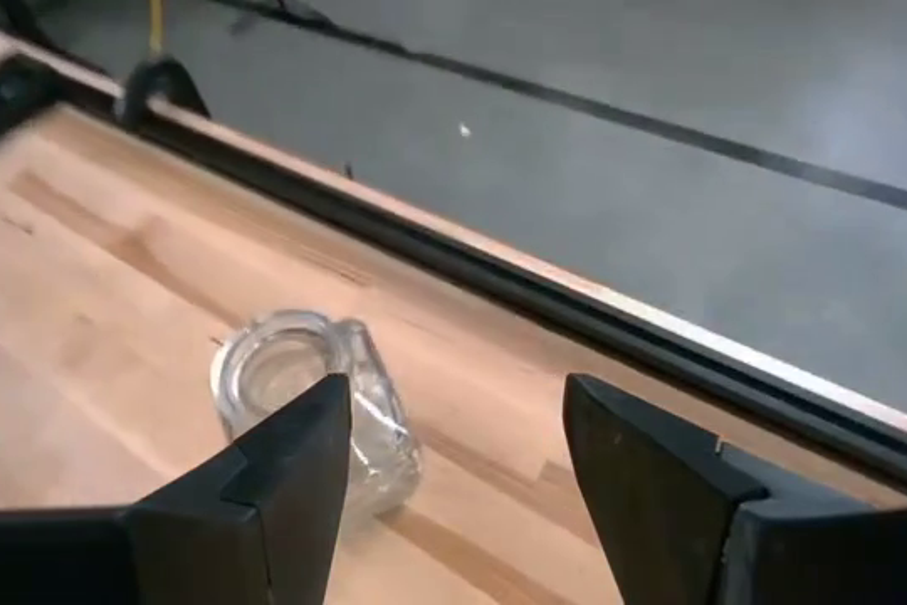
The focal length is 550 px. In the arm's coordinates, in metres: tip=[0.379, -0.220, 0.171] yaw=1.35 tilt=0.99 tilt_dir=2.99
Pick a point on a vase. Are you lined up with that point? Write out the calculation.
Vase: pixel (378, 434)
Where the gripper would land if it went straight down: (483, 568)
Error right in the picture ≈ -0.035 m
Error up in the picture ≈ 0.028 m
Picture right, in the arm's axes = (cos(yaw), sin(yaw)) = (cos(1.35), sin(1.35)) = (0.219, 0.976)
Picture up, in the arm's axes = (-sin(yaw), cos(yaw)) = (-0.976, 0.219)
Move = error right · picture right + error up · picture up = -0.035 · (0.219, 0.976) + 0.028 · (-0.976, 0.219) = (-0.035, -0.028) m
New position = tip + move = (0.379, -0.220) + (-0.035, -0.028) = (0.344, -0.248) m
Length of the move = √((-0.035)² + (-0.028)²) = 0.045 m
Lined up (within 0.02 m)? 0.045 ≥ 0.02, so no
